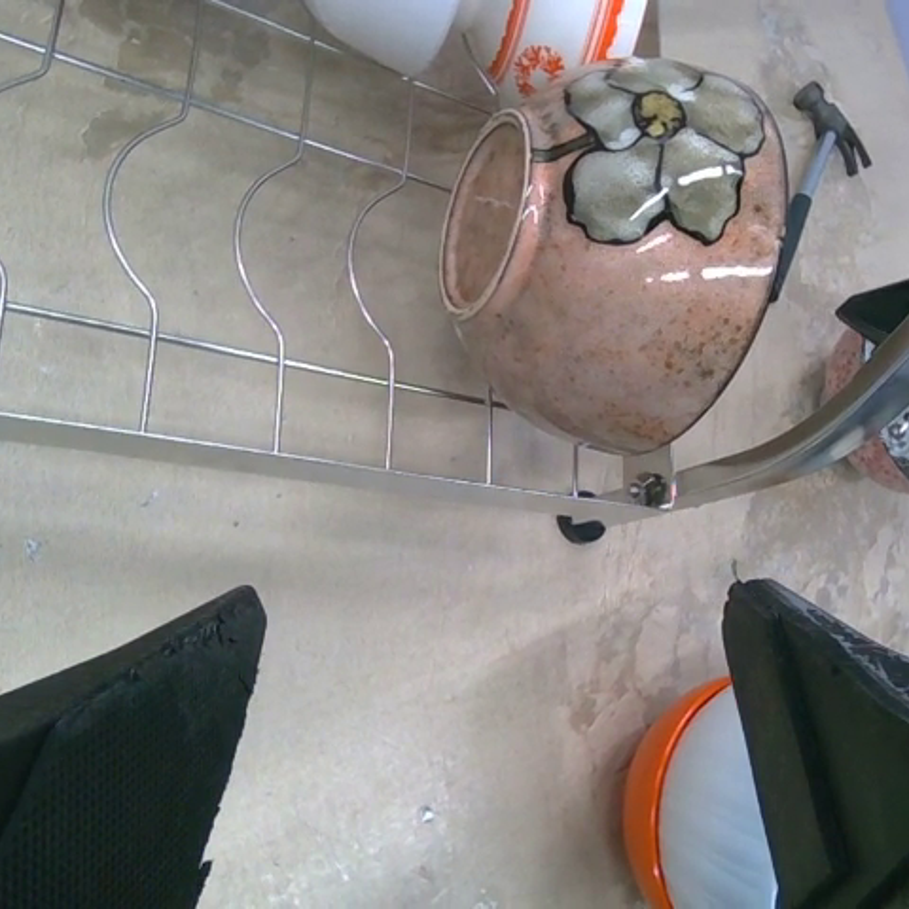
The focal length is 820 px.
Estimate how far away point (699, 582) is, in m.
0.40
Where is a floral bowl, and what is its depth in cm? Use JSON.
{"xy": [612, 228], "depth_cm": 21.5}
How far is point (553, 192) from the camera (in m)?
0.22
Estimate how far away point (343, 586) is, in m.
0.30
